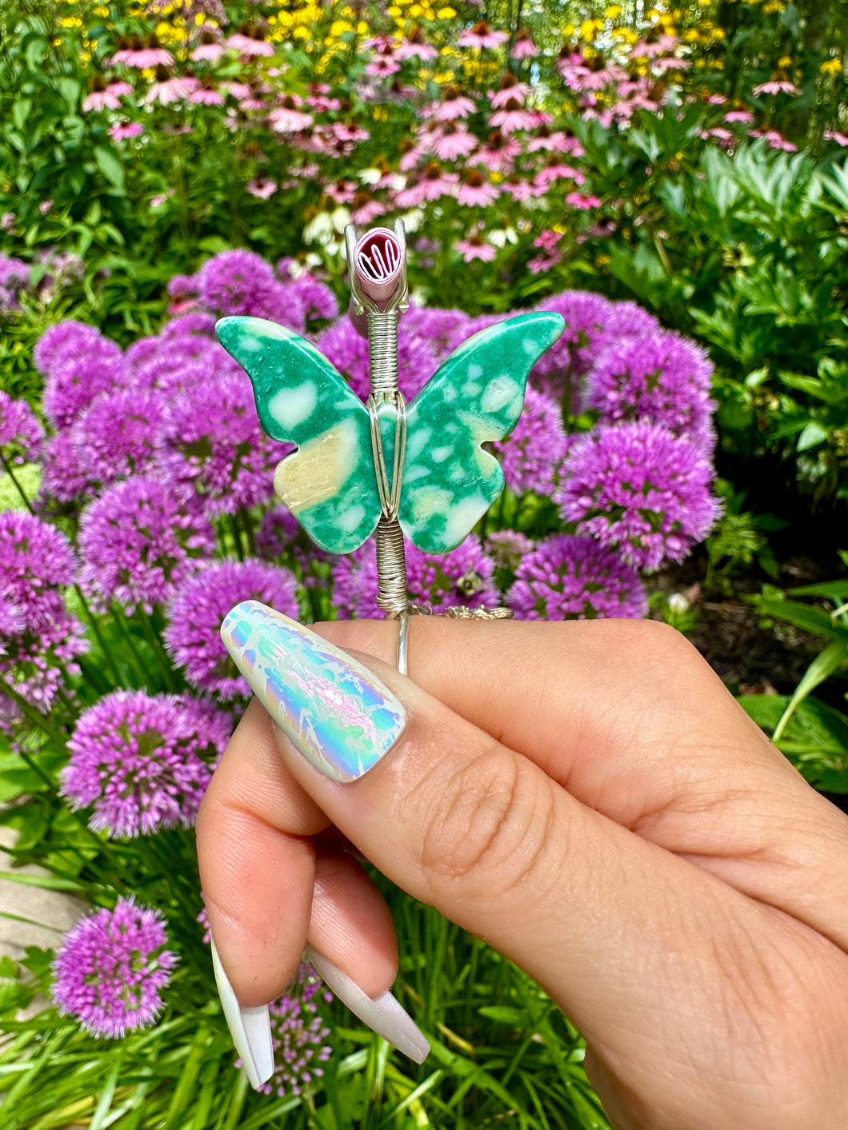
> Estimate how far from the lens the butterfly pendant is.
Options: 2.6 inches | 5.7 inches
5.7 inches
> Distance of the green stone butterfly wing at (x=466, y=426) from the lens?
Options: 5.8 inches | 3.7 inches
5.8 inches
> Need depth of the long coffin nail at (x=314, y=691) from the camera.
Options: 3.2 inches | 5.4 inches
5.4 inches
> Straight-line distance, the point at (x=743, y=816) to the green stone butterfly wing at (x=466, y=426)?
Options: 5.4 inches | 2.5 inches | 1.1 inches | 0.5 inches
2.5 inches
> What's the camera depth reading for the point at (x=743, y=816)?
Options: 2.0 inches | 3.3 inches | 5.6 inches
5.6 inches
> Let me check the distance from the long coffin nail at (x=314, y=691) to the butterfly pendant at (x=430, y=431).
Options: 0.9 inches | 0.5 inches | 1.5 inches
1.5 inches
> What depth does the camera see the point at (x=358, y=785) at?
Options: 5.5 inches | 2.8 inches | 1.4 inches | 10.8 inches
5.5 inches
